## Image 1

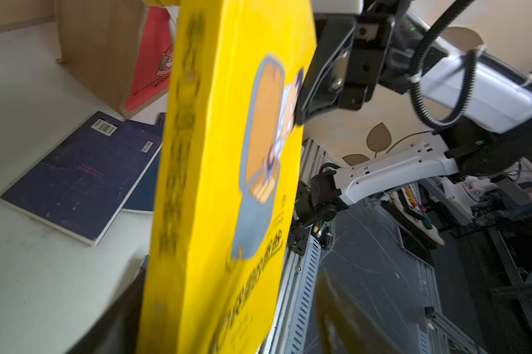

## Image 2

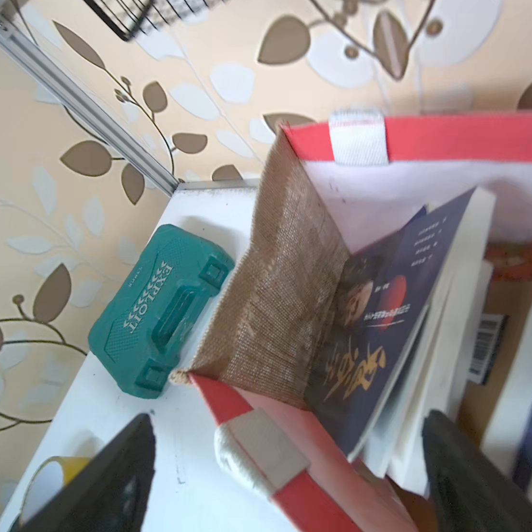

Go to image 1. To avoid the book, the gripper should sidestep right.
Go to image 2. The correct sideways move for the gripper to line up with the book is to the right.
